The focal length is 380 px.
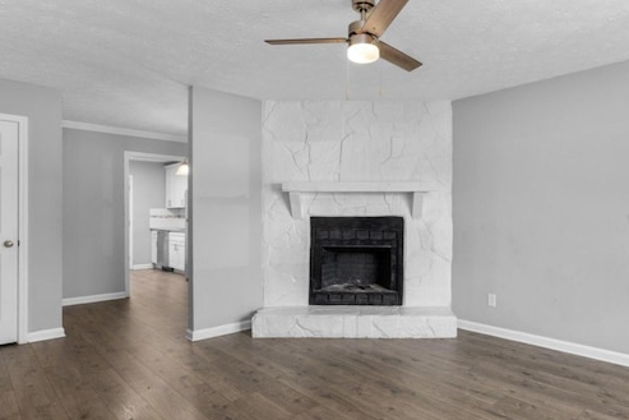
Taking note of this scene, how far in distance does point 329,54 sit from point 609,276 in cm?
298

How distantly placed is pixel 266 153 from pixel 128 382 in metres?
2.56

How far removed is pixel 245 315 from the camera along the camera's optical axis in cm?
409

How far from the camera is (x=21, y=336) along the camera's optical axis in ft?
11.9

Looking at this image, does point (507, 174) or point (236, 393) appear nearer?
point (236, 393)

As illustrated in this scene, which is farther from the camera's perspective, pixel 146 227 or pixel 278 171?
pixel 146 227

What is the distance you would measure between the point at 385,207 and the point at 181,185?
5566 millimetres

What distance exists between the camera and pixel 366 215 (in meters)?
4.26

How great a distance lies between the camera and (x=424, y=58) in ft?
10.3

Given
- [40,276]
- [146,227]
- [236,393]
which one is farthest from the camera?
[146,227]

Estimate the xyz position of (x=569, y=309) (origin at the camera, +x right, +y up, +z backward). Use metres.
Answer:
(2.30, -0.90, -3.37)

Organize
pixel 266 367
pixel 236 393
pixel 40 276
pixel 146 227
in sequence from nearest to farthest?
1. pixel 236 393
2. pixel 266 367
3. pixel 40 276
4. pixel 146 227

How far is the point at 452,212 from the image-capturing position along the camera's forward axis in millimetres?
4223

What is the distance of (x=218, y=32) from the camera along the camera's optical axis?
9.00 ft

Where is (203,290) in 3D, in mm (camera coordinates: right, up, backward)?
(-1107, -809, -3799)

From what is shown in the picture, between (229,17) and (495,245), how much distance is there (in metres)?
3.20

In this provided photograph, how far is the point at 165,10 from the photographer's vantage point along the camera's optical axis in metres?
2.46

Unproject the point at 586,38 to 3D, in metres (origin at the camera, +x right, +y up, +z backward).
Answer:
(1.95, 1.22, -2.78)

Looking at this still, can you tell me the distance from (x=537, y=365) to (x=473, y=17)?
107 inches

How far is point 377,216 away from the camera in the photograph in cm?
425

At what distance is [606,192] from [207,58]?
3508 millimetres

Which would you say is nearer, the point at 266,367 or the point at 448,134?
the point at 266,367

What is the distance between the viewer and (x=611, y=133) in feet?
10.5
